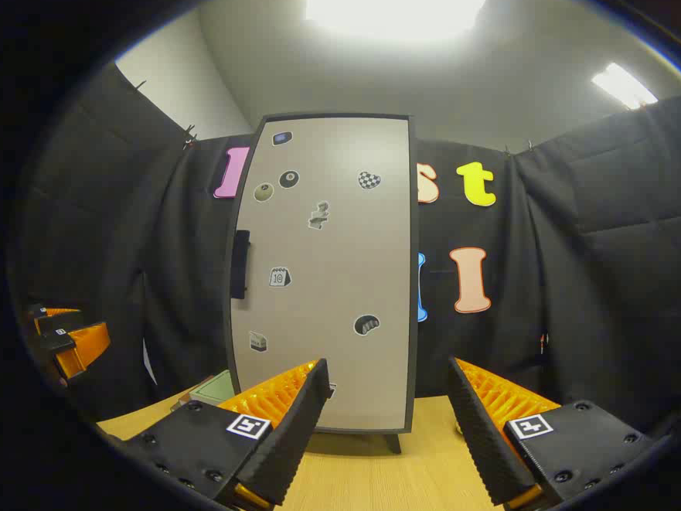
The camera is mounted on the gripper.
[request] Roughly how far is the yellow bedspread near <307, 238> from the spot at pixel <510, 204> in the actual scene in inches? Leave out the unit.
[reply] can't see any yellow bedspread
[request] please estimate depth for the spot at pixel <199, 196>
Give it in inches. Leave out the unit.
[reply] 40.6
